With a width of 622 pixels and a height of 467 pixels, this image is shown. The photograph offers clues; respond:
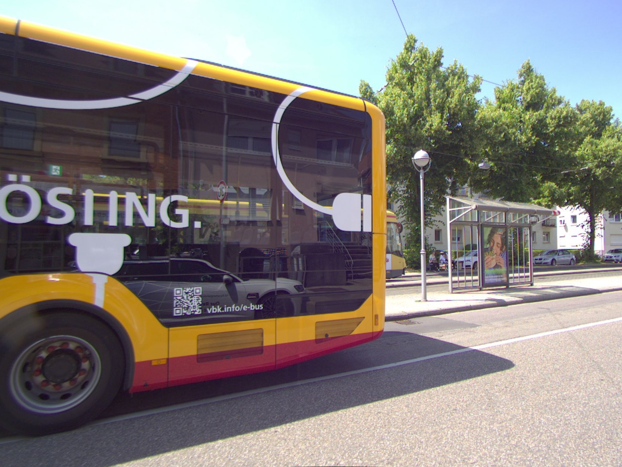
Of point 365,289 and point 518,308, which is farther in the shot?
point 518,308

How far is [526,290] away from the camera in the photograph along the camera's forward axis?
10736 mm

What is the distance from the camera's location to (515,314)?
7717mm

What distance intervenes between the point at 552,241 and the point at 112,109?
57.2 meters

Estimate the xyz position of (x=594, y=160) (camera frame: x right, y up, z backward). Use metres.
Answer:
(22.84, 5.67, -29.30)

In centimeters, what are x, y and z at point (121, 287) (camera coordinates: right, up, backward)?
(-159, -44, -335)

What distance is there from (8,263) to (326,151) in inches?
120

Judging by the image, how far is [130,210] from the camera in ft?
11.6

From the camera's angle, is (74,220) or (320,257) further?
(320,257)

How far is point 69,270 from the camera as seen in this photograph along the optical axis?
3.22 m

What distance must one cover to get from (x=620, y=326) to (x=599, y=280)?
27.8 feet

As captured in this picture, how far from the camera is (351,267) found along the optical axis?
4397mm

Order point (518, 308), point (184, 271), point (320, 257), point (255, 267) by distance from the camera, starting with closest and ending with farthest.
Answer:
1. point (184, 271)
2. point (255, 267)
3. point (320, 257)
4. point (518, 308)

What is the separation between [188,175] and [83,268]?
8.73 ft

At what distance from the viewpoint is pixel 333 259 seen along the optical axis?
4.26 m

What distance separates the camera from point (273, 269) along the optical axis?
387cm

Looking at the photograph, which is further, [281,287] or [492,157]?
[492,157]

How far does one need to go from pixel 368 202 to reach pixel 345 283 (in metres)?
0.96

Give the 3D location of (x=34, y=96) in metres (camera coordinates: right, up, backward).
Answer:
(-2.13, 1.02, -3.14)

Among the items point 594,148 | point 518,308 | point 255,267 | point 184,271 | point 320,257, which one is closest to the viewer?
point 184,271

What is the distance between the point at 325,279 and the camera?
4159 mm

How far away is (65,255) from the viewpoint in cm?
325

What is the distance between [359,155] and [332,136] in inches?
16.4
